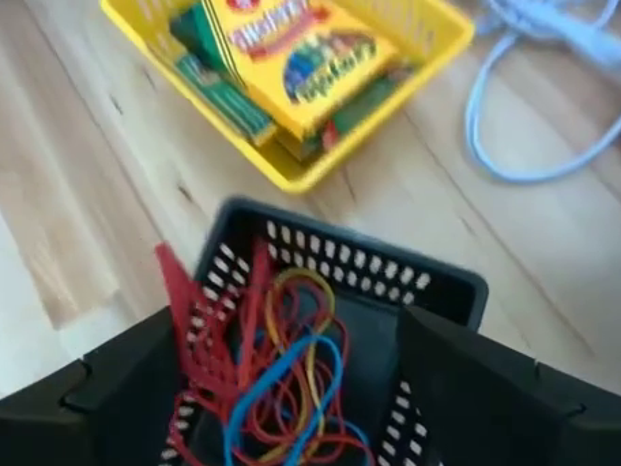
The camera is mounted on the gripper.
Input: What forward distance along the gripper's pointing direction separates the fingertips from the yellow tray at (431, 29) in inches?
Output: 5.4 inches
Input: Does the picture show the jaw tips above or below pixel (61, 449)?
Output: above
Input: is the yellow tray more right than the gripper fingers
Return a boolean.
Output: true
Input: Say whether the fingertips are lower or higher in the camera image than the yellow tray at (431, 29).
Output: lower
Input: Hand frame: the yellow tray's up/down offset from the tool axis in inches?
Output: 3.1 inches up
